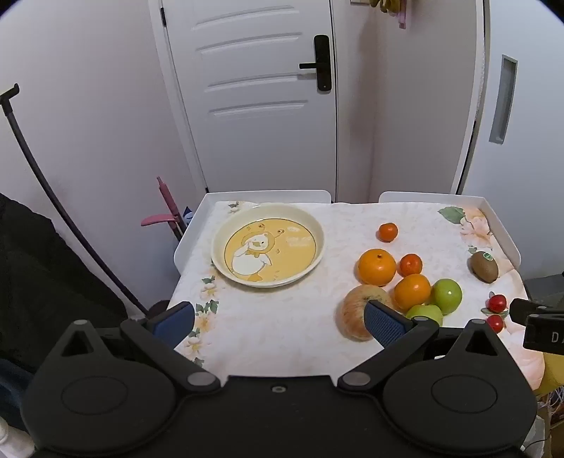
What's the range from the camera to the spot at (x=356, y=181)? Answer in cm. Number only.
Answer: 139.7
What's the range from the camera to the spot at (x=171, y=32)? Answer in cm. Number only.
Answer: 86.4
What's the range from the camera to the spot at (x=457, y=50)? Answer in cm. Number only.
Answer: 32.7
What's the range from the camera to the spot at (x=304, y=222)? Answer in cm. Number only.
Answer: 49.5
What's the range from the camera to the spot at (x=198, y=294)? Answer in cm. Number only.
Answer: 41.1
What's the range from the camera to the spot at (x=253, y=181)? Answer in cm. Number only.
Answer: 146.3
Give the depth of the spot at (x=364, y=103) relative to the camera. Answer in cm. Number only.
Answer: 107.4
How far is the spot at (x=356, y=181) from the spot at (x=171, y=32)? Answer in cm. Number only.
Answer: 126.2
